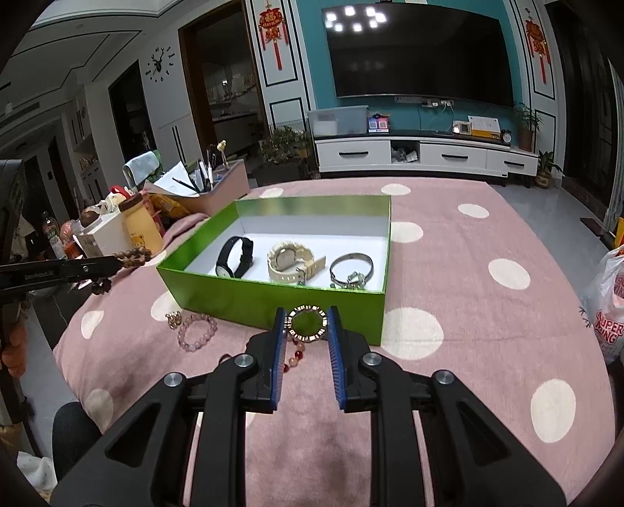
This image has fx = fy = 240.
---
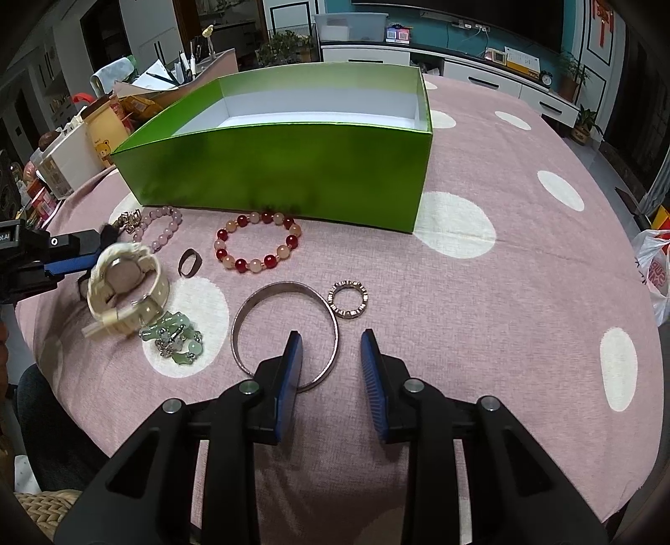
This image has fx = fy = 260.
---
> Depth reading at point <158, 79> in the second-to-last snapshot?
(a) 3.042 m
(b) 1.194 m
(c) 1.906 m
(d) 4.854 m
c
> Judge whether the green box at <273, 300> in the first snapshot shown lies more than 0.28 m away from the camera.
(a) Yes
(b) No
b
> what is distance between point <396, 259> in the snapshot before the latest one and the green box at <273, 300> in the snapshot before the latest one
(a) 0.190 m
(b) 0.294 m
a
